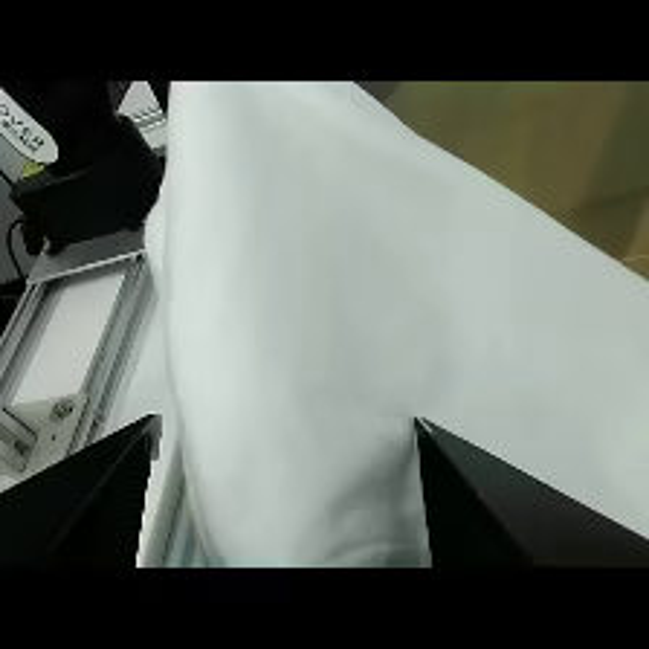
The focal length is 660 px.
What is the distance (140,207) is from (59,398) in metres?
0.225

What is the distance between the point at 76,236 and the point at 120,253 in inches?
2.66

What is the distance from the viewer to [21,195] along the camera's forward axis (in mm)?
638

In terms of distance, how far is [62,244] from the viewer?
0.716 metres

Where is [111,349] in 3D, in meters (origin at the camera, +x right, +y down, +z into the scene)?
(-0.149, -0.009, 0.582)

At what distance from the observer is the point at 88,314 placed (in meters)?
0.642

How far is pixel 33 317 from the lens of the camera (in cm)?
68.6

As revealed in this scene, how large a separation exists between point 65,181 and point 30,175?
0.051 meters

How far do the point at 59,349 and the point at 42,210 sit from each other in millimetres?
147

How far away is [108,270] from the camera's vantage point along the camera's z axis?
0.679m

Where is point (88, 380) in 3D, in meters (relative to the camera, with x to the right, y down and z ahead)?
(-0.162, 0.018, 0.560)

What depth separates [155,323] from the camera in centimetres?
58.9

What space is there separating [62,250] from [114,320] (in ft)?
0.535

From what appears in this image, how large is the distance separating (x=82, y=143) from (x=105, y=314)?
0.506 feet

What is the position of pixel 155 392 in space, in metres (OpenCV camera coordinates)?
(-0.101, 0.026, 0.530)

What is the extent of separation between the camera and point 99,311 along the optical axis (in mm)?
637

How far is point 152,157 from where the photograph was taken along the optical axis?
66.3 centimetres

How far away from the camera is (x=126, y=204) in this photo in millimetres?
663
